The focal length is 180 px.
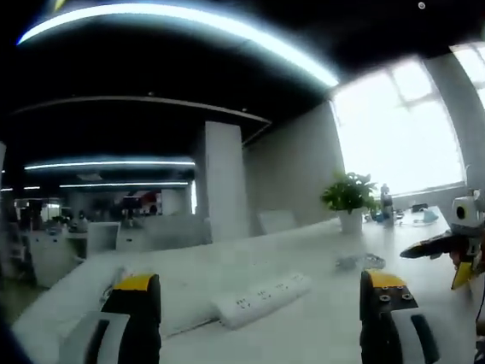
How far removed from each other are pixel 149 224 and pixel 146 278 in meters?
1.21

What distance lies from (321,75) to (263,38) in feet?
3.33

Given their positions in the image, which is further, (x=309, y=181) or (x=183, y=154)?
(x=183, y=154)

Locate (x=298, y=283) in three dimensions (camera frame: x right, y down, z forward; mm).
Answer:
(110, 202, 305)

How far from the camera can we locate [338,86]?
87.36 inches

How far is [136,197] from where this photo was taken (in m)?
4.40

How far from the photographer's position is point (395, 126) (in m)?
1.62

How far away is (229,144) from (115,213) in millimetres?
3608

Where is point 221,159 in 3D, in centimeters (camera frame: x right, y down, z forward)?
(-36.9, -38.2, 315.0)

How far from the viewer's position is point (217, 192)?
3.01 metres

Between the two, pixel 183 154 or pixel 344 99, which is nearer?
pixel 344 99

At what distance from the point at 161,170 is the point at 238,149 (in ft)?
8.88

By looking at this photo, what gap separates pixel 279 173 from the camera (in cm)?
354.0

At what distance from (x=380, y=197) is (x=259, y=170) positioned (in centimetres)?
336.6

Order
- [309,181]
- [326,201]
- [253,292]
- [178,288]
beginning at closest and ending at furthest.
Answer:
[253,292] → [178,288] → [326,201] → [309,181]

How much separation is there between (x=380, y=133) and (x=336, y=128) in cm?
71.7

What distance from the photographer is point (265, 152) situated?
3936 millimetres

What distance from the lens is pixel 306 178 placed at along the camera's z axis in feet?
9.66

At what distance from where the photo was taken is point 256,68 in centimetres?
209.6

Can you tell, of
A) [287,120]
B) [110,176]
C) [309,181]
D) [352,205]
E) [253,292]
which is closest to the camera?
[253,292]

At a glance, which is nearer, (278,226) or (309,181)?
(278,226)

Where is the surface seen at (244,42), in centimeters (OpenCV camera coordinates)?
(-1.3, -164.4, 167.4)

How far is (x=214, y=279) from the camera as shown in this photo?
441mm
